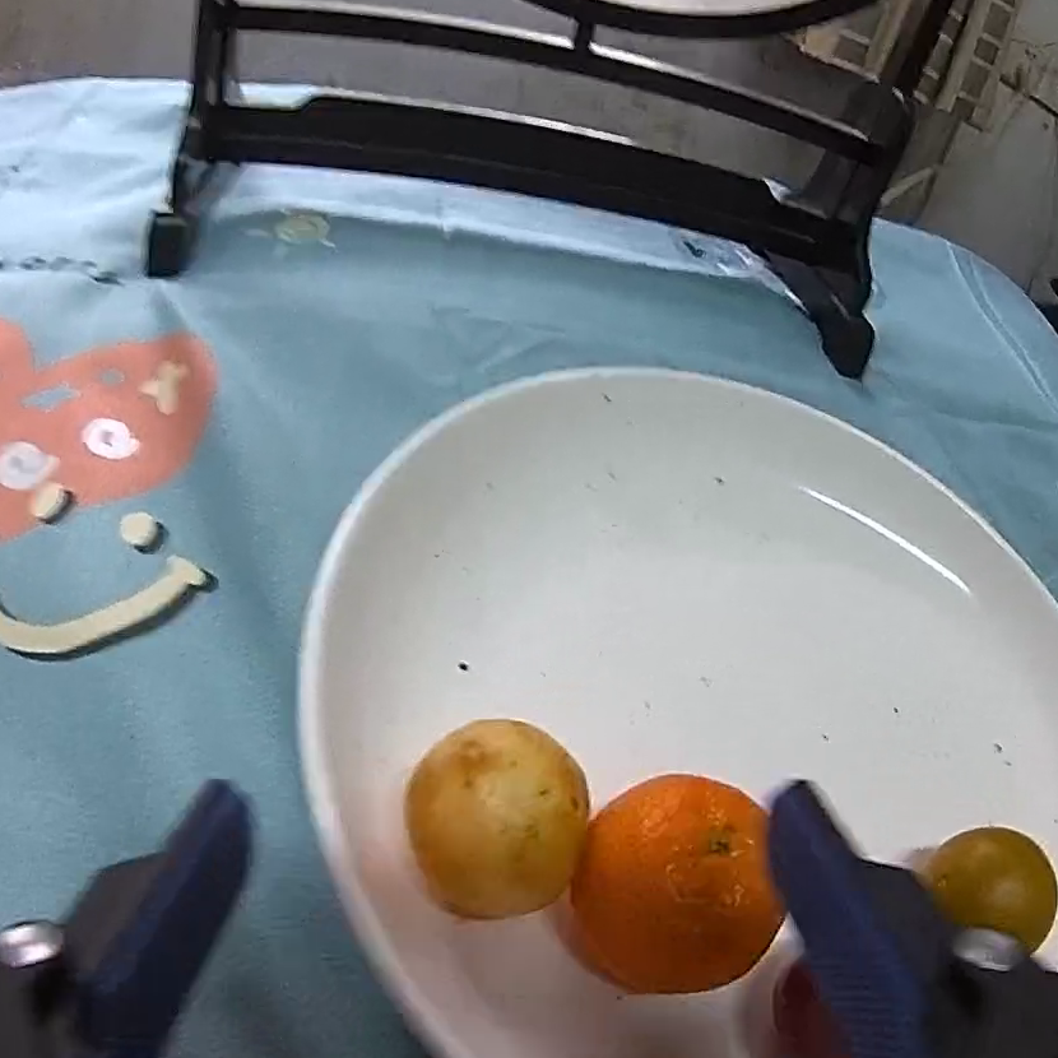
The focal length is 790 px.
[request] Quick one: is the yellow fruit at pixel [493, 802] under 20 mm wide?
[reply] no
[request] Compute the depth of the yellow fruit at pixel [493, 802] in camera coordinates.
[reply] 14.3 cm from the camera.
